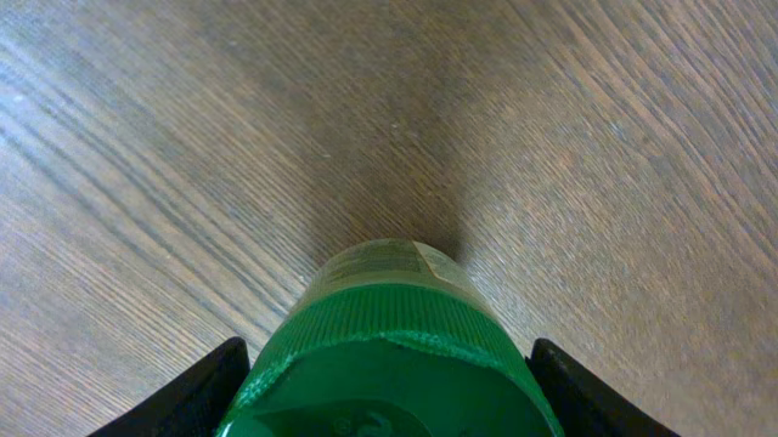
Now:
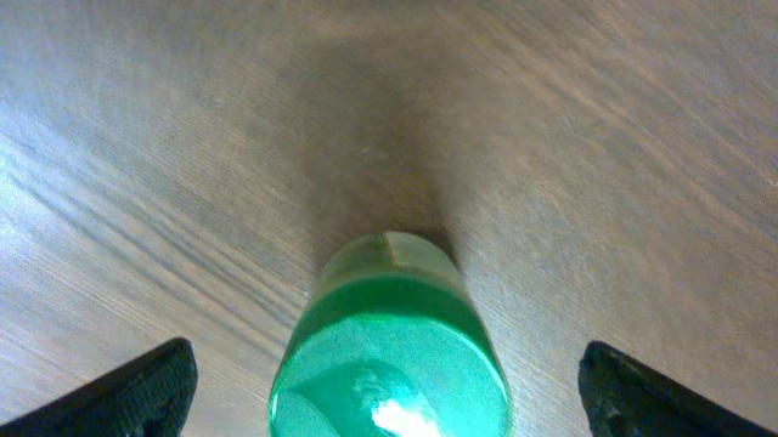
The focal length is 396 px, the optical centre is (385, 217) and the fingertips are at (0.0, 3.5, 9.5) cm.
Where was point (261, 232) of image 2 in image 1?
[261, 202]
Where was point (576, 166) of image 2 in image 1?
[619, 181]
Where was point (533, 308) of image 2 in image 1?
[543, 326]
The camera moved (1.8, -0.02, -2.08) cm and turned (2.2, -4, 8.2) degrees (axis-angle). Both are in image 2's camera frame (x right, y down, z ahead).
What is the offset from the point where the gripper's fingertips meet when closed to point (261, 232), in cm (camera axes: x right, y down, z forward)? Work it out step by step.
Same point in image 1: (261, 202)
Lens distortion: small
Without the rotation = (261, 202) rotated by (-2.2, 4, -8.2) degrees = (291, 233)
Disparity in x = 291 - 261 = 30 px
Pixels from centre = 291 - 385 = -94 px
Depth = (focal length * move right - pixels from centre * move ahead) / disparity = (396 * 1.8 - (-94) * (-2.08)) / 30 = (712.8 - 195.52) / 30 = 517.28 / 30 = 17.2 cm
Right of the camera = (x - centre x) * depth / focal length = (261 - 385) * 17.2 / 396 = -5.4 cm
Down from the camera = (y - centre y) * depth / focal length = (232 - 217) * 17.2 / 396 = 0.7 cm
Offset = (right, down, depth) - fingertips = (-5.4, 0.7, 17.2) - (0.0, 3.5, 9.5) = (-5.4, -2.8, 7.7) cm
Would the fingertips close on that exact spot? no
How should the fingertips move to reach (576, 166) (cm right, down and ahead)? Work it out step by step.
Same point in image 1: (619, 181)
Lens distortion: small
Without the rotation = (619, 181) rotated by (-2.2, 4, -8.2) degrees = (650, 159)
Disparity in x = 650 - 576 = 74 px
Pixels from centre = 650 - 385 = 265 px
Depth = (focal length * move right - pixels from centre * move ahead) / disparity = (396 * 1.8 - 265 * (-2.08)) / 74 = (712.8 - (-551.2)) / 74 = 1264 / 74 = 17.1 cm
Right of the camera = (x - centre x) * depth / focal length = (576 - 385) * 17.1 / 396 = 8.2 cm
Down from the camera = (y - centre y) * depth / focal length = (166 - 217) * 17.1 / 396 = -2.2 cm
Offset = (right, down, depth) - fingertips = (8.2, -2.2, 17.1) - (0.0, 3.5, 9.5) = (8.2, -5.7, 7.6) cm
Would the fingertips close on that exact spot? no
